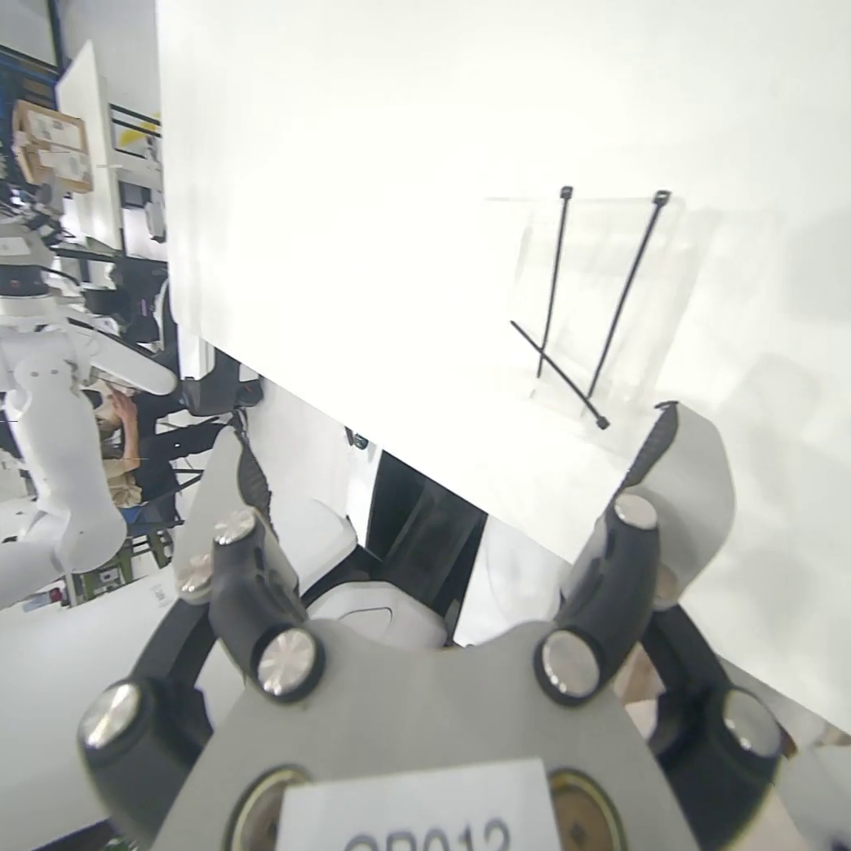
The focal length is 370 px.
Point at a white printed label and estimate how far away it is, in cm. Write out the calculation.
Position in the image: (491, 812)
Edges: (282, 810), (551, 810)
Size in the image = 551 - 282 = 269 px
Actual size ≈ 3.2 cm
Depth = focal length * actual size / size in the image = 370 * 3.2 / 269 = 4.4 cm
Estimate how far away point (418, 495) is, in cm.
84.0
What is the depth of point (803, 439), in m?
0.151
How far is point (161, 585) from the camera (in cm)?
42.4
